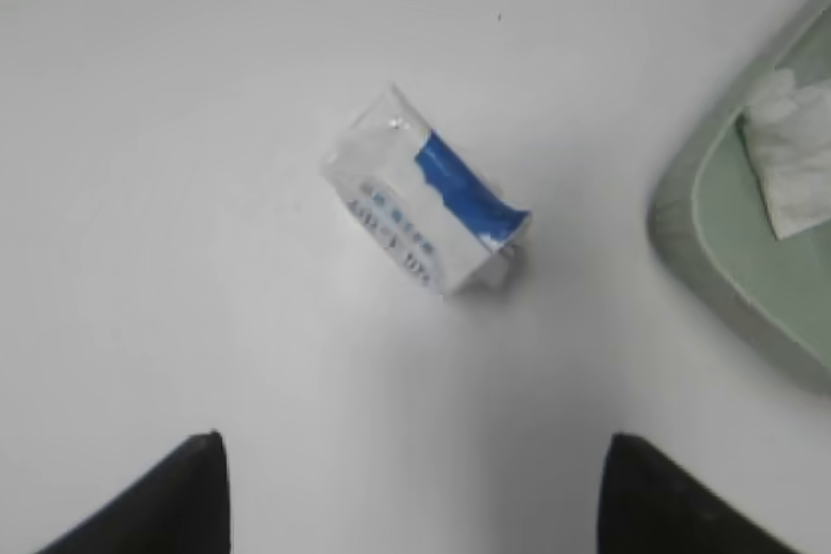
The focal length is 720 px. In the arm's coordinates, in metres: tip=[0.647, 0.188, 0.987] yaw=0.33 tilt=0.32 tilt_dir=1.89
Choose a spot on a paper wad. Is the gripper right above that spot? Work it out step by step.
Paper wad: at (799, 171)
Going straight down, the gripper lands at: (404, 350)
Error right in the image: about 0.164 m
Error up in the image: about 0.081 m
Image right, in the arm's axes = (cos(yaw), sin(yaw)) = (cos(0.33), sin(0.33)) = (0.946, 0.324)
Image up, in the arm's axes = (-sin(yaw), cos(yaw)) = (-0.324, 0.946)
Move = error right * image right + error up * image up = 0.164 * (0.946, 0.324) + 0.081 * (-0.324, 0.946) = (0.129, 0.130) m
Target = tip + move = (0.647, 0.188) + (0.129, 0.130) = (0.776, 0.318) m
Distance to move = sqrt(0.129^2 + 0.130^2) = 0.183 m
Lined up (within 0.02 m)? 0.183 >= 0.02, so no
